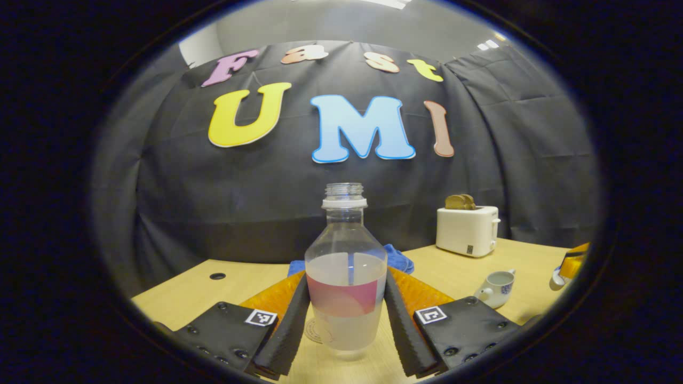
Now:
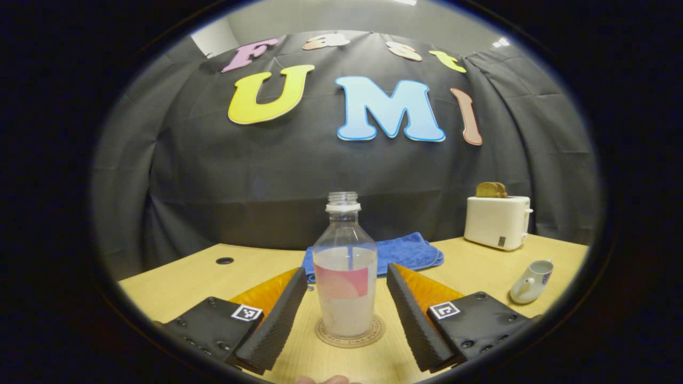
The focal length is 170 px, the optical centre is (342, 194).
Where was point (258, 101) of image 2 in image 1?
[237, 122]
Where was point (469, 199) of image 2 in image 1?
[439, 211]
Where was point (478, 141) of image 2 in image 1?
[449, 152]
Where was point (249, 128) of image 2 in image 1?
[229, 151]
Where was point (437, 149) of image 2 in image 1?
[407, 164]
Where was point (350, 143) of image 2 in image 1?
[324, 165]
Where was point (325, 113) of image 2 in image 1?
[300, 135]
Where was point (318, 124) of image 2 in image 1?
[294, 146]
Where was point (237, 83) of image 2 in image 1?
[216, 101]
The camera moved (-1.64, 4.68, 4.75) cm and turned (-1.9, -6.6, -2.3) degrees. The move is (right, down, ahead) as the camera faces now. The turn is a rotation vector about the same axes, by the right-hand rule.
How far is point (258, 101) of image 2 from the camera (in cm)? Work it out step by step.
In image 1: (237, 122)
Lens distortion: too large to triangulate
Depth by eye ≈ 46.6 cm
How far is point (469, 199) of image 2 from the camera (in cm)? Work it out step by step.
In image 1: (439, 211)
Lens distortion: too large to triangulate
Depth by eye ≈ 47.1 cm
